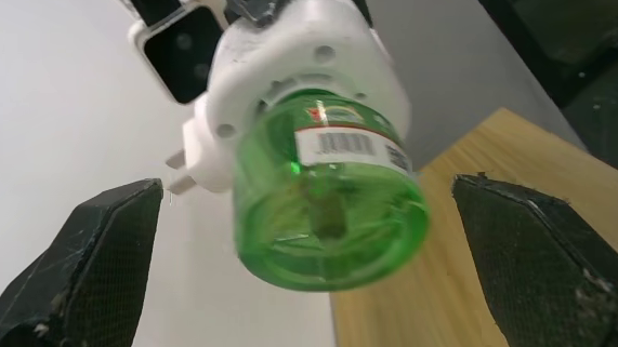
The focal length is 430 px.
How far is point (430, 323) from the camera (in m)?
0.38
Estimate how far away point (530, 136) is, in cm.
45.3
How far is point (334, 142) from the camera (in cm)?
9.3
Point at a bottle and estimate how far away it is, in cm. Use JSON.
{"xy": [330, 203], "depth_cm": 9.4}
